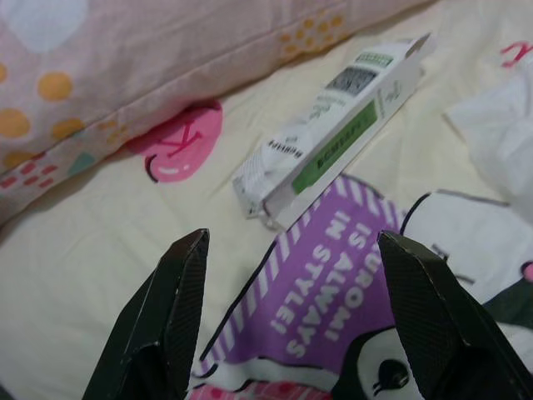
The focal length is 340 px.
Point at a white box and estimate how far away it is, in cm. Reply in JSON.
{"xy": [287, 172], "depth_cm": 17.9}
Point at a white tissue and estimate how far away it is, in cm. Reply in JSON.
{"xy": [495, 120], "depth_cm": 21.3}
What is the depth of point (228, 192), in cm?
20.6
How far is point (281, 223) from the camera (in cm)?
18.8
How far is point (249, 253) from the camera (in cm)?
19.1
